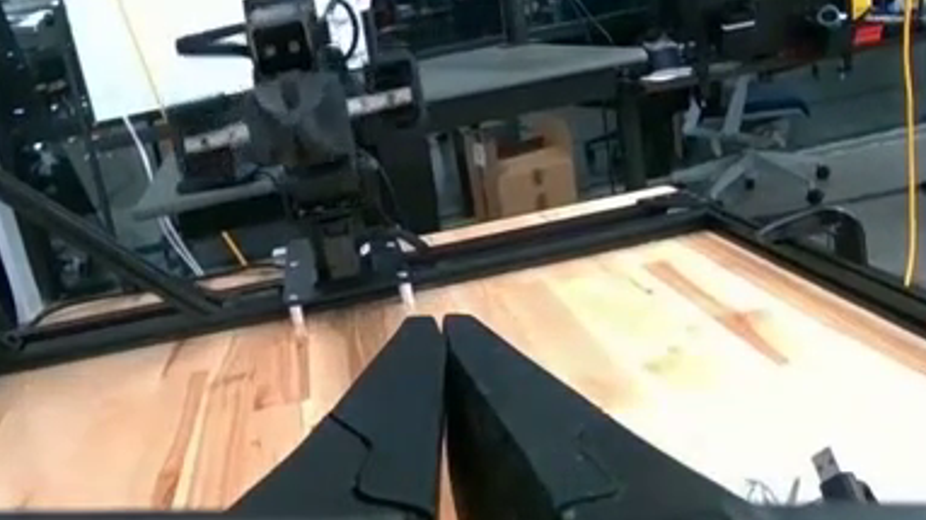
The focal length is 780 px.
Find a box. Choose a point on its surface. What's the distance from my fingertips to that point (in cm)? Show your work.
Where the fingertips would meet: pixel (447, 342), depth ≈ 10.9 cm
Box: pixel (521, 172), depth ≈ 339.3 cm
Forward = object depth - fingertip depth = 339.3 - 10.9 = 328.4 cm
Right of the fingertips ≈ 63.9 cm
Down from the fingertips ≈ -17.9 cm
Distance = sqrt(forward^2 + right^2 + down^2) = sqrt(328.4^2 + 63.9^2 + (-17.9)^2) = 335.0 cm
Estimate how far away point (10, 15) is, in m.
3.42
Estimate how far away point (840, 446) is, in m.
0.42
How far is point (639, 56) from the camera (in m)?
1.18
